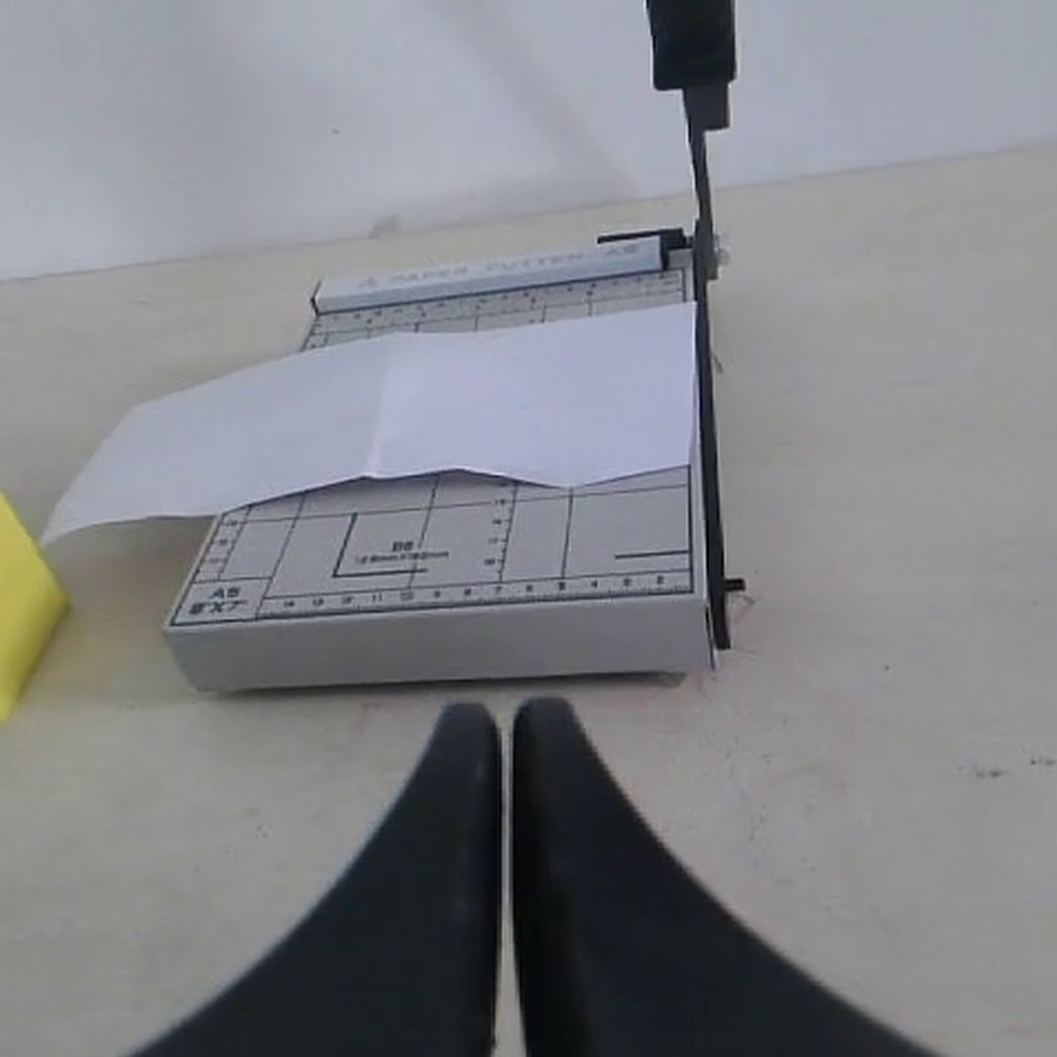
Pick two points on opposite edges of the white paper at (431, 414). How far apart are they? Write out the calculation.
True span ≈ 25.3 cm
Edge pixels: (98, 450), (695, 387)
Span in pixels = √((695 - 98)² + (450 - 387)²) = 600 px
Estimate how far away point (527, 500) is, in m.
0.37
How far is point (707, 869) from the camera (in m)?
0.29
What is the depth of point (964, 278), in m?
0.49
